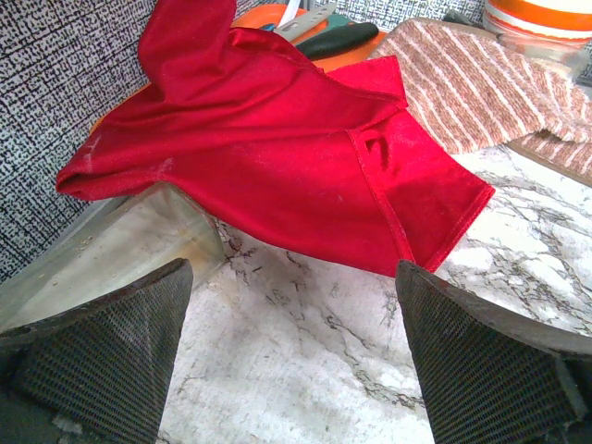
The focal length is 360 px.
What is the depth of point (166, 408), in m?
0.19
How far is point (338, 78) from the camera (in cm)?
34.0
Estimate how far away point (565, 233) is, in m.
0.27
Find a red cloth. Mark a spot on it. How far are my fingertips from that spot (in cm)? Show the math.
Where the fingertips would meet: at (280, 267), depth ≈ 15.0 cm
Red cloth: at (278, 139), depth ≈ 24.1 cm
Forward = object depth - fingertip depth = 24.1 - 15.0 = 9.1 cm
Right of the fingertips ≈ -0.5 cm
Down from the fingertips ≈ -7.4 cm
Distance = √(forward² + right² + down²) = √(9.1² + (-0.5)² + (-7.4)²) = 11.7 cm
